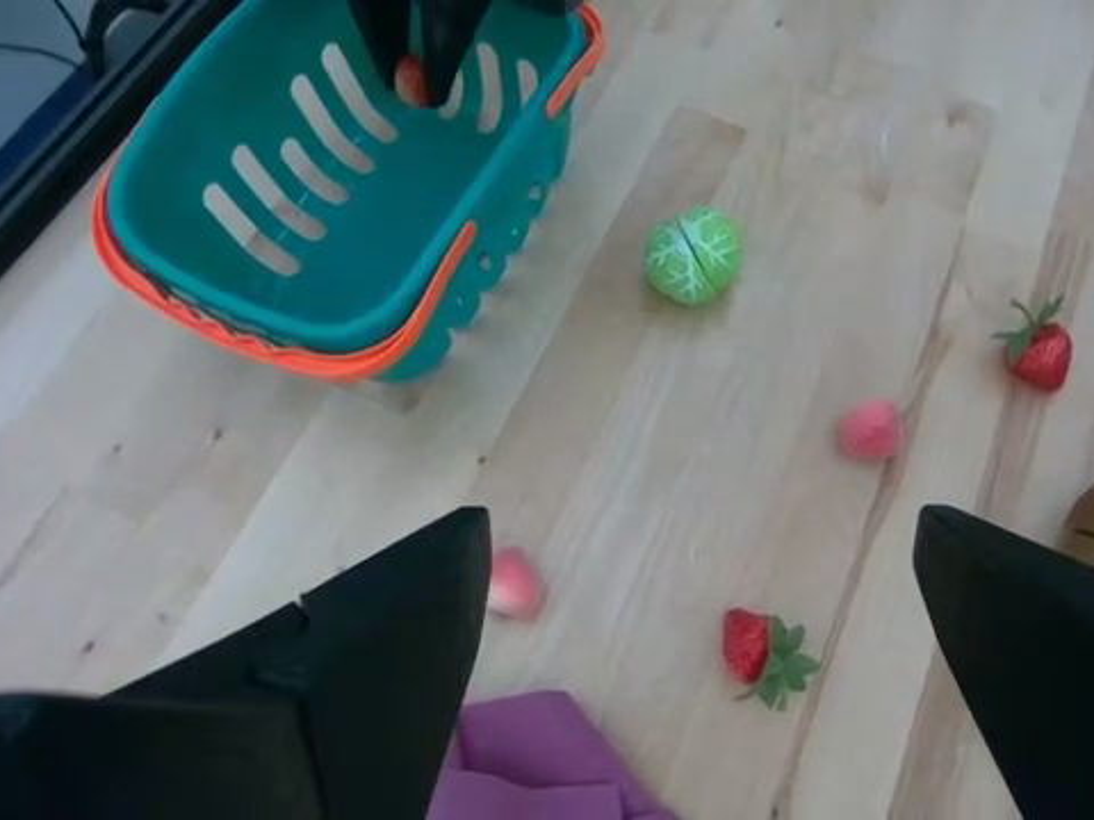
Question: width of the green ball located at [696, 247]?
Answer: approximately 2.1in

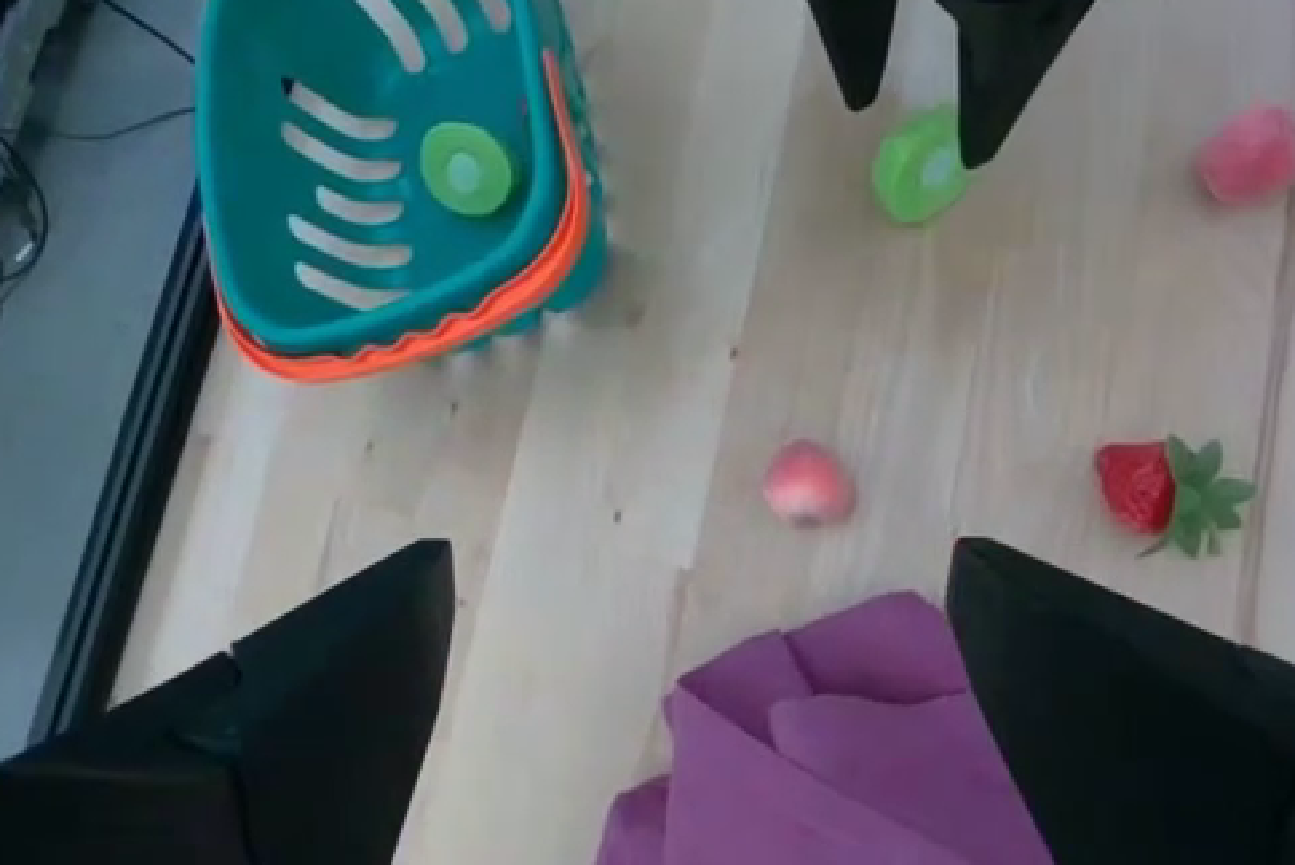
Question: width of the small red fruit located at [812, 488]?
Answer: approximately 1.3in

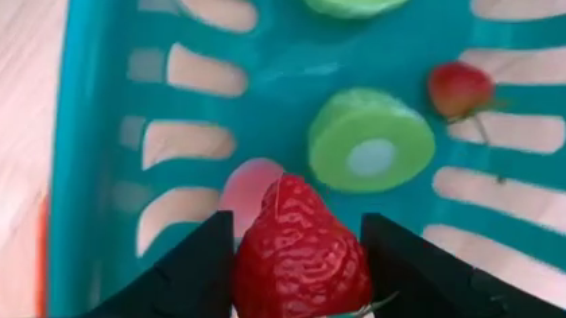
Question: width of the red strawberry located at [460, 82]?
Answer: approximately 0.9in

